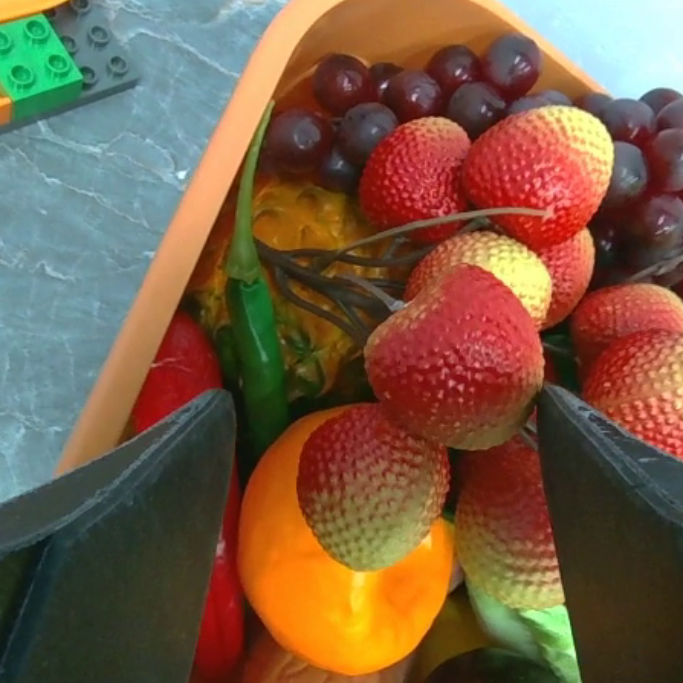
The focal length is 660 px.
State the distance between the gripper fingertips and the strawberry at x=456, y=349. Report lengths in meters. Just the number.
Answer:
0.025
